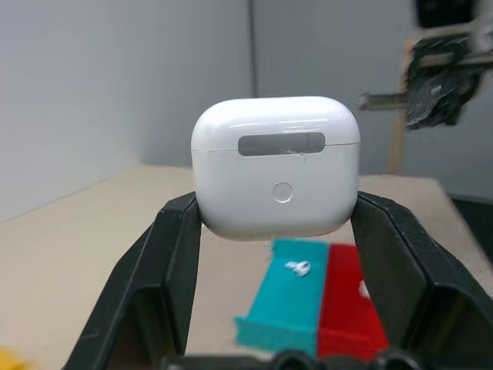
| the case near (276, 165) grasp width | 5 cm |
| the case near (276, 165) camera depth | 9 cm |
